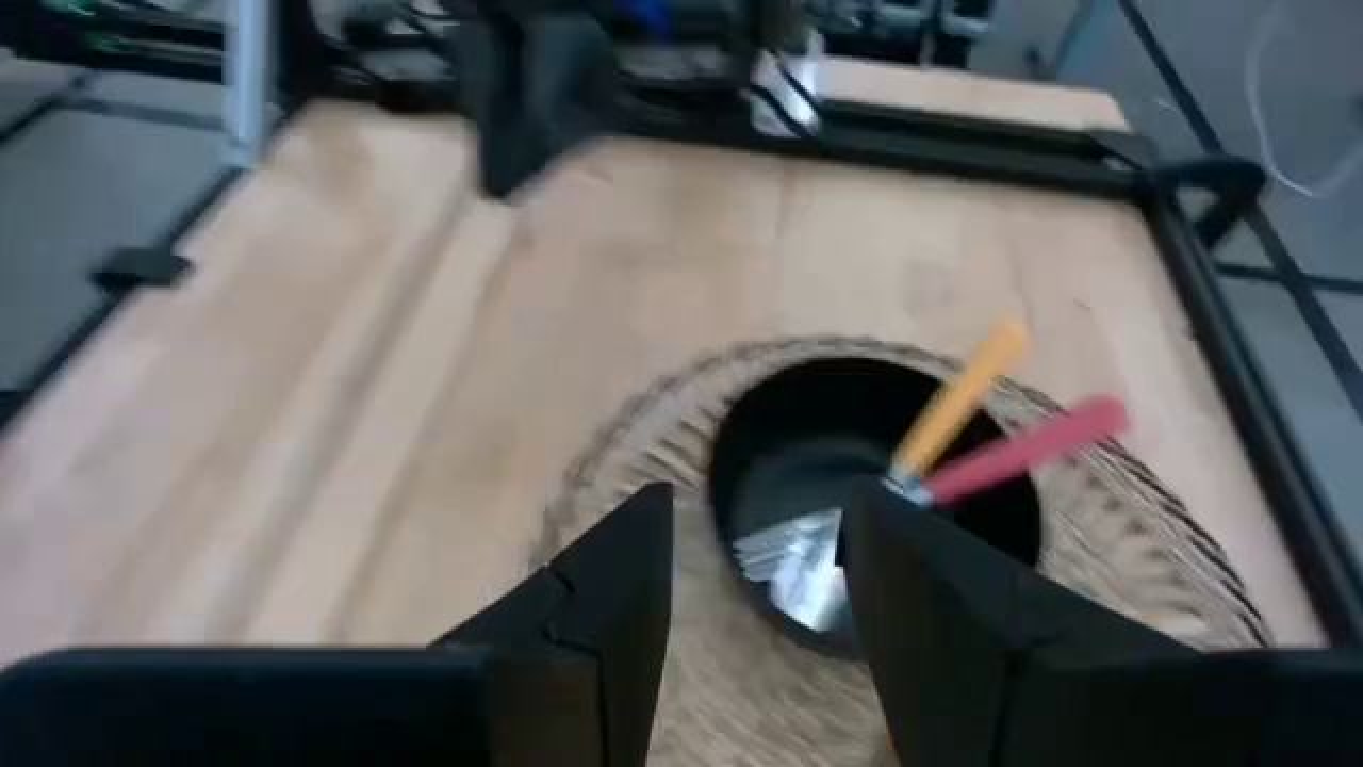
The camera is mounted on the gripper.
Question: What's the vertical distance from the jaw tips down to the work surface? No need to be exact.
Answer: 24 cm.

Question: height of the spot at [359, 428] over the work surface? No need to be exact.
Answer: 0 cm.

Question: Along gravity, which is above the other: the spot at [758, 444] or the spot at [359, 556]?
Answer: The spot at [758, 444].

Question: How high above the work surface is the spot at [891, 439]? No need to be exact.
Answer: 2 cm.

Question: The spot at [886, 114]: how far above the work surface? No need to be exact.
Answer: 2 cm.

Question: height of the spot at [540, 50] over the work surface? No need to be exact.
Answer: 20 cm.

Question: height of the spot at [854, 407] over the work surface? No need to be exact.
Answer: 4 cm.

